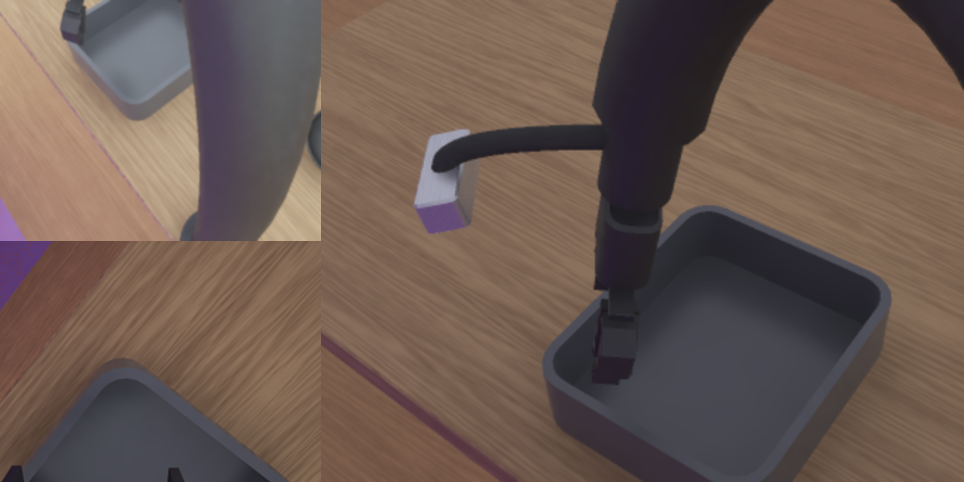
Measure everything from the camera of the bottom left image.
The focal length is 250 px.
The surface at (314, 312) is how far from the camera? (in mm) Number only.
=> 257
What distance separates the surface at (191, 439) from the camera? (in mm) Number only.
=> 248
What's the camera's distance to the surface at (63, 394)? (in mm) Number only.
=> 221
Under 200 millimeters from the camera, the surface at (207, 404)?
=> No
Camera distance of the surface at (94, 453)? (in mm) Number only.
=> 231
